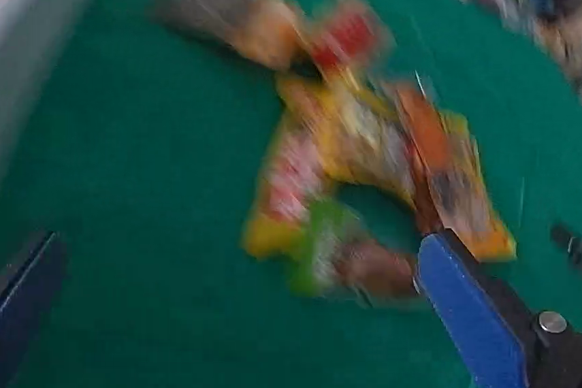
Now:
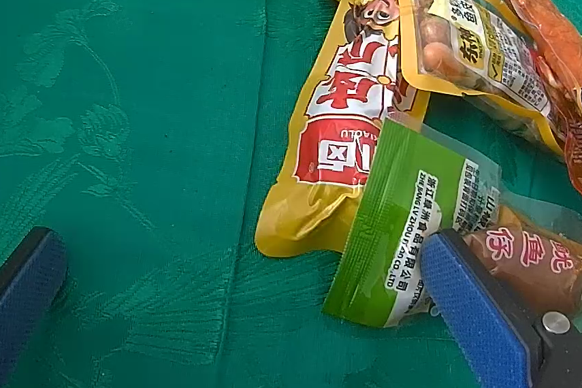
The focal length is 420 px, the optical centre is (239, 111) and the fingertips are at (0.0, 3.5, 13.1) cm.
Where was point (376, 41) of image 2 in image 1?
[310, 138]
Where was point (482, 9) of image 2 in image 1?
[379, 122]
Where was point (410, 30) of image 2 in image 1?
[330, 137]
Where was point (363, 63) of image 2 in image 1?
[300, 151]
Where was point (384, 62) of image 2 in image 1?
[313, 154]
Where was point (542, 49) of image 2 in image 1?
[416, 148]
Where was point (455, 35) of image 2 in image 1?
[358, 144]
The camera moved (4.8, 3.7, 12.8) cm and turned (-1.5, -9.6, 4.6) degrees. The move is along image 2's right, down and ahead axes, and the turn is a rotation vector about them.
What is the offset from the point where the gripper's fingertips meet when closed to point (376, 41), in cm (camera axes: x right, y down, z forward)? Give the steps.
In image 1: (310, 138)
Lens distortion: too large to triangulate
Depth by eye ≈ 15.8 cm
Right of the camera ≈ 5.4 cm
Down from the camera ≈ -2.7 cm
Offset = (right, down, depth) − fingertips = (5.4, -2.7, 15.8) − (0.0, 3.5, 13.1) = (5.4, -6.2, 2.7) cm
Is that point where the fingertips would close? no
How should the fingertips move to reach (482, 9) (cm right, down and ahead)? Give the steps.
In image 1: (379, 122)
Lens distortion: too large to triangulate
Depth by eye ≈ 16.9 cm
Right of the camera ≈ 11.3 cm
Down from the camera ≈ -4.8 cm
Offset = (right, down, depth) − fingertips = (11.3, -4.8, 16.9) − (0.0, 3.5, 13.1) = (11.3, -8.3, 3.8) cm
Is that point where the fingertips would close? no
